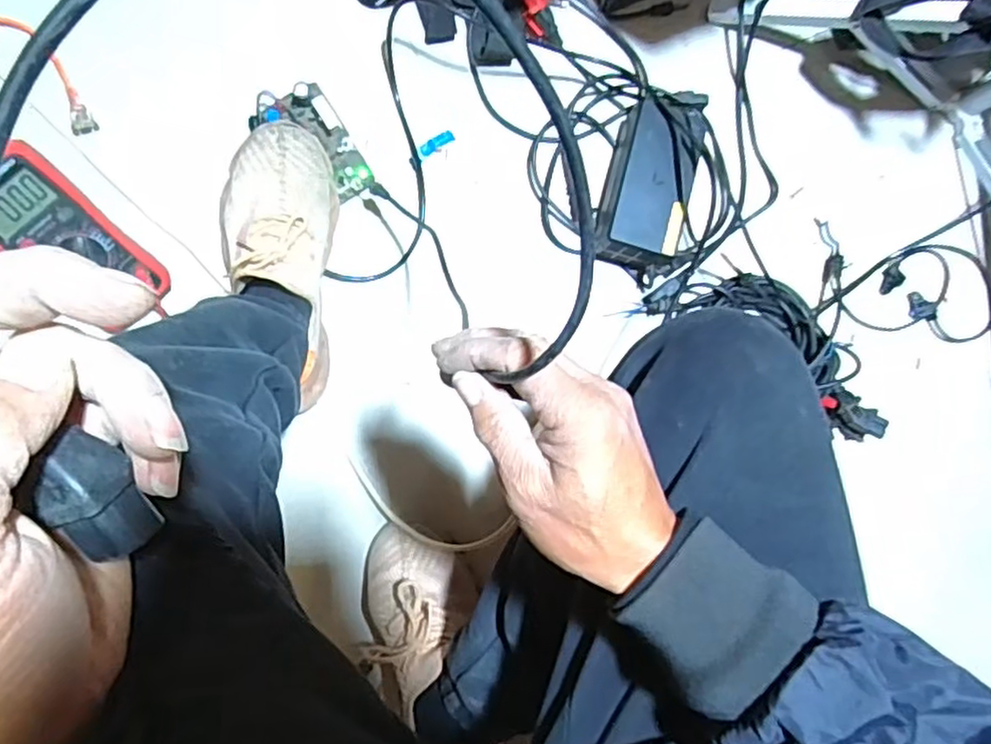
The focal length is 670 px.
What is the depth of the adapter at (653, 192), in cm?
74.2
